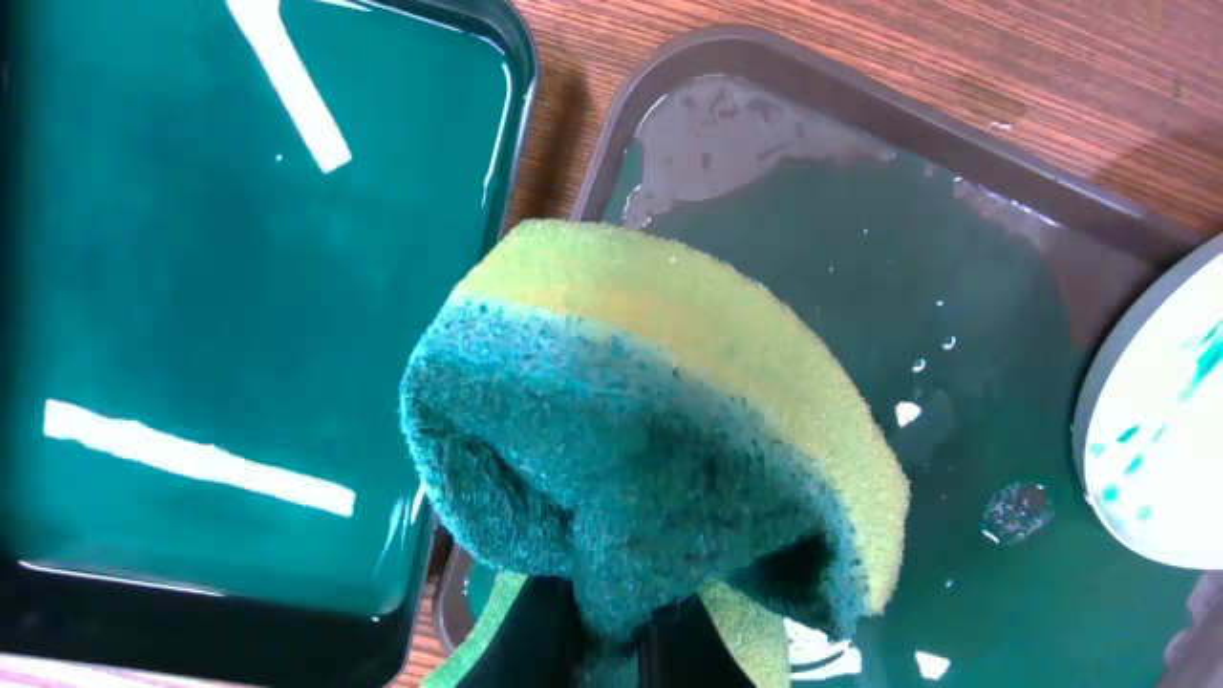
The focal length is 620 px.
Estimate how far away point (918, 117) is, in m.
0.232
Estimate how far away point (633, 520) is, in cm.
7.2
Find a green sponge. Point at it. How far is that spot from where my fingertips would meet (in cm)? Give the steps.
Where the fingertips would meet: pixel (607, 565), depth ~ 9.5 cm
Green sponge: pixel (652, 451), depth ~ 6.9 cm
Ahead = object depth - fingertip depth = 6.9 - 9.5 = -2.6 cm
Right of the fingertips ~ 0.5 cm
Down from the fingertips ~ -2.2 cm
Distance = sqrt(ahead**2 + right**2 + down**2) = sqrt((-2.6)**2 + 0.5**2 + (-2.2)**2) = 3.4 cm
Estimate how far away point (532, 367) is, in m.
0.069
